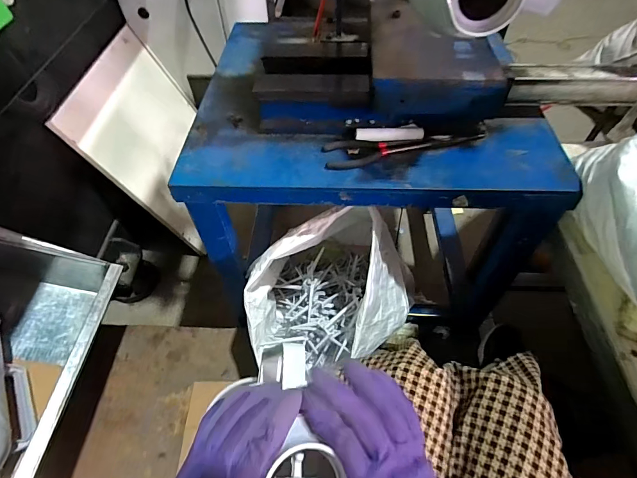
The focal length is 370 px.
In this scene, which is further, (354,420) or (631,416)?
(631,416)

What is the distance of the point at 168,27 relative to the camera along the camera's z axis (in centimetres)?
125.4

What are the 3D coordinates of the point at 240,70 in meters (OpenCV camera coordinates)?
(-0.167, -0.361, 0.798)

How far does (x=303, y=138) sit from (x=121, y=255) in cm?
84.1

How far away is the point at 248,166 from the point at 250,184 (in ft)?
0.123

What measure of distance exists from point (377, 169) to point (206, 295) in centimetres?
77.2

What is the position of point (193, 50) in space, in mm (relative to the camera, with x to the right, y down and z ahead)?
(-441, -662, 1309)

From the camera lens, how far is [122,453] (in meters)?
0.830

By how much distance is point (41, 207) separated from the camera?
0.934 m

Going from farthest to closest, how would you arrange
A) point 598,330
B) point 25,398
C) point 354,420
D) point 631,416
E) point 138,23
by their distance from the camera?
point 138,23
point 25,398
point 598,330
point 631,416
point 354,420

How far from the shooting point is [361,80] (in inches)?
25.31

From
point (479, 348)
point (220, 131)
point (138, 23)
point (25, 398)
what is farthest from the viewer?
point (138, 23)

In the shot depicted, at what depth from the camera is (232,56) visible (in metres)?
0.839

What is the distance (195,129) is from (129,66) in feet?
2.387

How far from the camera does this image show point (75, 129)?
3.125ft

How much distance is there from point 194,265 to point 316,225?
72.7cm

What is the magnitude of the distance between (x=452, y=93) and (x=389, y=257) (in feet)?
1.130

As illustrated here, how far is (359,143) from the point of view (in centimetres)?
63.5

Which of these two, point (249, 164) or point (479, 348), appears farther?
point (479, 348)

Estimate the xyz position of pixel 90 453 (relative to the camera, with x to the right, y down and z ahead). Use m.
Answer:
(-0.510, 0.479, 0.832)

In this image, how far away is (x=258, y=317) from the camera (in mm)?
723

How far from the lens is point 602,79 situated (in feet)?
2.022

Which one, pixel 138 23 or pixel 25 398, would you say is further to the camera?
pixel 138 23
